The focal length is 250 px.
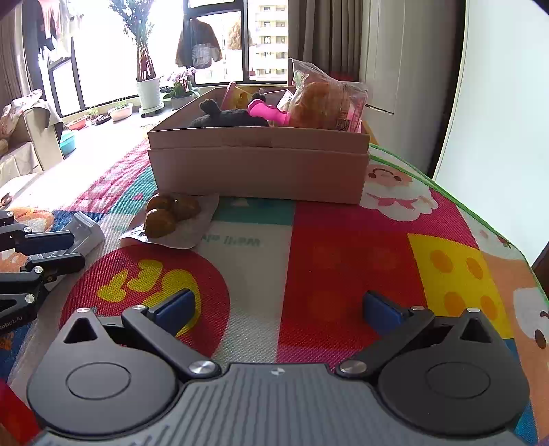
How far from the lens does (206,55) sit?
2.42m

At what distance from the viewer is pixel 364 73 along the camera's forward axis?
0.79m

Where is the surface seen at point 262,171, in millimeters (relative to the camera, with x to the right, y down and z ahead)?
(-14, -51, 215)

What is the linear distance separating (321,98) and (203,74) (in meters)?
3.10

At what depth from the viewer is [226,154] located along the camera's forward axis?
0.21 m

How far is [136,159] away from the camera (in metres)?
0.32

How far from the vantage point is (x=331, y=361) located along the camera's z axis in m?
0.12

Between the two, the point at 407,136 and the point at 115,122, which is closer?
the point at 407,136

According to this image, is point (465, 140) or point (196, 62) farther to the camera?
point (196, 62)

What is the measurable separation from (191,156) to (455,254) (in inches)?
9.76

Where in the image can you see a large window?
(220,45)

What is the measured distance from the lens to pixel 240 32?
7.241ft

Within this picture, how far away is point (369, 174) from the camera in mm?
274

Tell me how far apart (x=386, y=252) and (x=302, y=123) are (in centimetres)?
13.2

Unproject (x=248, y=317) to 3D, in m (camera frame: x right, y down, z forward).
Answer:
(-0.018, 0.050, 0.145)

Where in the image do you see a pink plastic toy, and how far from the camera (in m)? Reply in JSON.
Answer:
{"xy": [268, 112], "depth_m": 0.216}

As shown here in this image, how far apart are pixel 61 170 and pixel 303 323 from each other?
18.12 inches

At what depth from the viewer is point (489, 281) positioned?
0.17m

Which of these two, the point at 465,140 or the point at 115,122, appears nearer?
the point at 465,140
